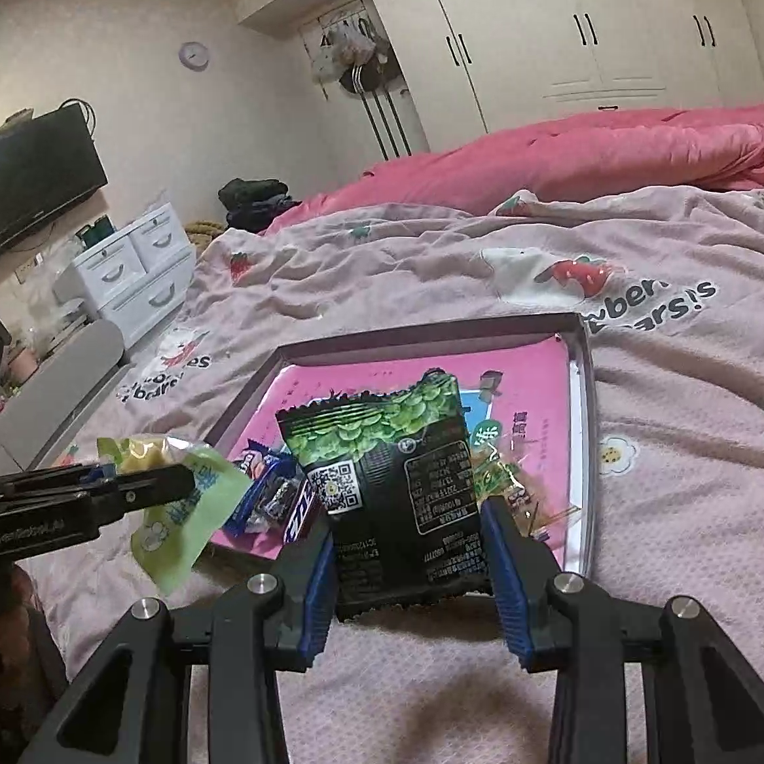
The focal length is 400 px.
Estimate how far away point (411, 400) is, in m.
0.109
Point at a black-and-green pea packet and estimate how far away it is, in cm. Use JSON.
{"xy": [387, 466], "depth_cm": 10.2}
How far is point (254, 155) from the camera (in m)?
2.155
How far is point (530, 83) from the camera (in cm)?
178.2
